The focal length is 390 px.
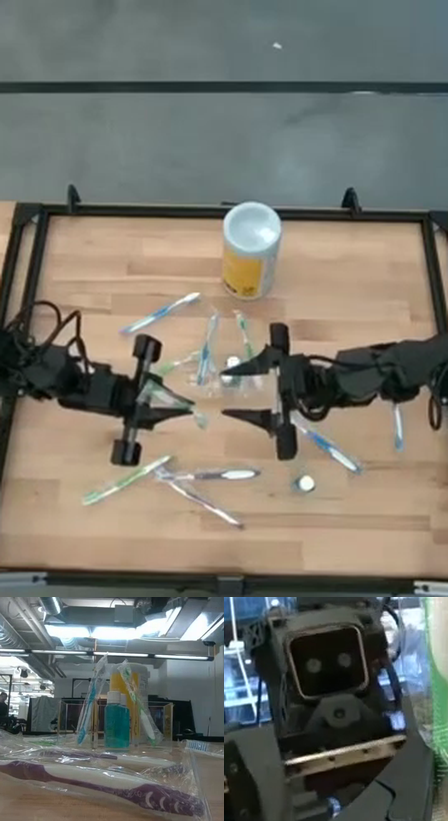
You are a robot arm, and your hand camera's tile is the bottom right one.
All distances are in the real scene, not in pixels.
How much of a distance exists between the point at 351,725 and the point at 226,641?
1024 millimetres

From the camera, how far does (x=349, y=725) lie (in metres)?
0.235

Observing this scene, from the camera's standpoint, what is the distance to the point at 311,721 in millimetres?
236

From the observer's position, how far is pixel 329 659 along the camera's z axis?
23.7 centimetres

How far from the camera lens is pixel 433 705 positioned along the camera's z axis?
86mm

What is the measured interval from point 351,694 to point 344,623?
1.69 inches

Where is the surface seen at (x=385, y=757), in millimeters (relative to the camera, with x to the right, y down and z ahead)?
(29, 28, 227)

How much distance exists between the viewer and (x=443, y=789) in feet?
0.306

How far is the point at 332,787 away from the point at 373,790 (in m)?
0.160

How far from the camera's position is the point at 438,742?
3.48 inches

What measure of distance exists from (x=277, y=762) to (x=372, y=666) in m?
0.083

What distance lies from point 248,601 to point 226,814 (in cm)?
311.3

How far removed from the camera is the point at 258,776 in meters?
0.194

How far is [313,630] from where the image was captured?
234 millimetres

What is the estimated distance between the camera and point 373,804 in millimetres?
67

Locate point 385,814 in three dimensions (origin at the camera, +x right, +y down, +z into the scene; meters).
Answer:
(0.008, 0.017, 0.063)

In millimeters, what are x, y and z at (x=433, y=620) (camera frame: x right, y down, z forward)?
(20, -19, 79)

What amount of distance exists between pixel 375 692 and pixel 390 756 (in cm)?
4.2
